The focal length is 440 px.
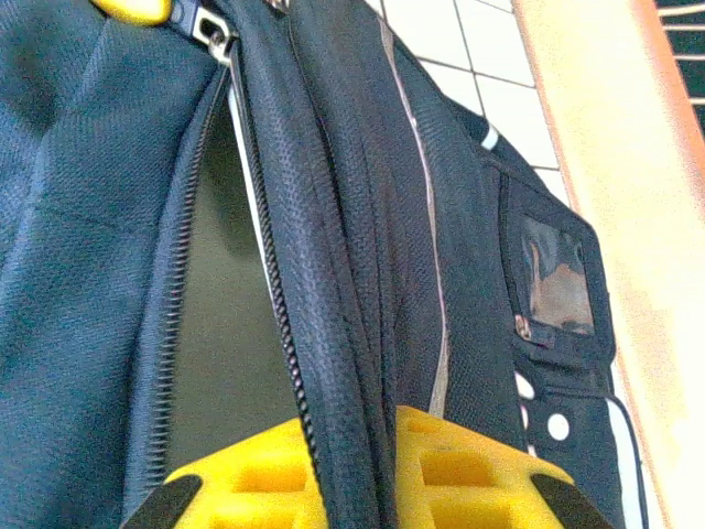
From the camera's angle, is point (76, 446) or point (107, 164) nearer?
point (76, 446)

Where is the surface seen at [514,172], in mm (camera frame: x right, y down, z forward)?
(118, -70, 314)

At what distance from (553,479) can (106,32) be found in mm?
146

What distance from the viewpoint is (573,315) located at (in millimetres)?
325

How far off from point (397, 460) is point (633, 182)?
0.485m

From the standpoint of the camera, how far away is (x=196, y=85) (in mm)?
133

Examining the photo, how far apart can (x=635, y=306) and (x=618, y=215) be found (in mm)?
97

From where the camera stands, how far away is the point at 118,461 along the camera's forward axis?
106 mm

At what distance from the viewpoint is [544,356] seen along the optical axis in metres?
0.289

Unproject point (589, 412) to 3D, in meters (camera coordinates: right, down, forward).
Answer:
(0.166, 0.100, 0.302)

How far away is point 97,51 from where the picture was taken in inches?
4.64

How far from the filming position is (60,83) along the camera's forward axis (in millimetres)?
116

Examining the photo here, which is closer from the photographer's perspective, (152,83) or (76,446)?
(76,446)

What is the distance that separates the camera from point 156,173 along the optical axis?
13.0 cm

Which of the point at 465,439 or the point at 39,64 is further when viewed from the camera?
the point at 39,64

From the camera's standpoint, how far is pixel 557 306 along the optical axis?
0.317 metres

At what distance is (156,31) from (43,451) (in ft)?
0.374

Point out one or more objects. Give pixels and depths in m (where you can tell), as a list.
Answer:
- slider (215, 33): 0.126 m
- teeth (270, 276)
